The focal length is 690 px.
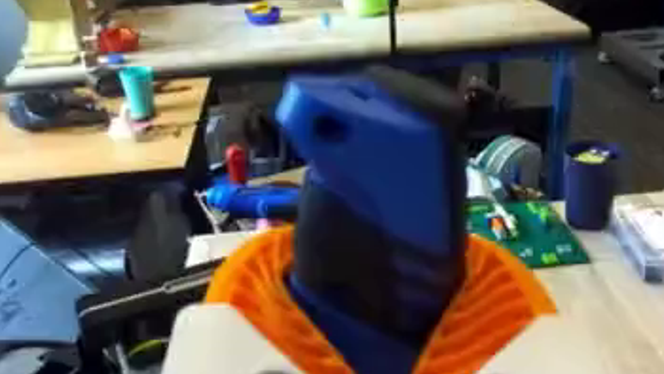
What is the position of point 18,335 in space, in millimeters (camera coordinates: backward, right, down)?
(-801, -354, 168)

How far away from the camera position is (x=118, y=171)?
1.491 meters

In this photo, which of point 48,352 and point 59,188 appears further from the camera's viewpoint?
point 59,188

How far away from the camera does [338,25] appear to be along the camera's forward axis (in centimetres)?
240.3

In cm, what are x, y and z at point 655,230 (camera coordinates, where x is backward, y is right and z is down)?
(-81.4, 38.9, 5.3)

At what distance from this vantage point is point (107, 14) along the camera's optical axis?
9.003 ft

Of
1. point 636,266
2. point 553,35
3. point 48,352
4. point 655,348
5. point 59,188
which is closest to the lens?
point 48,352

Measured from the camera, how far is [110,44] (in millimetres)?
2303

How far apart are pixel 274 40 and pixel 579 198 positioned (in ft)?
5.130

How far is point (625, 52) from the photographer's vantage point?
13.012 ft

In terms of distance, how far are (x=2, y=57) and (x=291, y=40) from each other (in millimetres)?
1069

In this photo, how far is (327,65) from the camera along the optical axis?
7.102 ft

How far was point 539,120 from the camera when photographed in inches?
104.42

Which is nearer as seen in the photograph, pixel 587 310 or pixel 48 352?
pixel 48 352

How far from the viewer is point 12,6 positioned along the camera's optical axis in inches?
102.07

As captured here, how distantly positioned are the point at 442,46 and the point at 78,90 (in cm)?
108.6

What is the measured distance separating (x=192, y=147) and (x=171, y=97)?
1.115 ft

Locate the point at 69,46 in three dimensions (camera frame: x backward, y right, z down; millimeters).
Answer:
(-2345, -863, -463)

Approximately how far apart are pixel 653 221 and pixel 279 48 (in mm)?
1553

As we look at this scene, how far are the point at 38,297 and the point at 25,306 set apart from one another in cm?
1.9

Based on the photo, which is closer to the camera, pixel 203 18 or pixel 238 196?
pixel 238 196

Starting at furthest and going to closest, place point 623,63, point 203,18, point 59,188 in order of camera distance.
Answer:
point 623,63 > point 203,18 > point 59,188

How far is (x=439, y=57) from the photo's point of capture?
2.183 metres
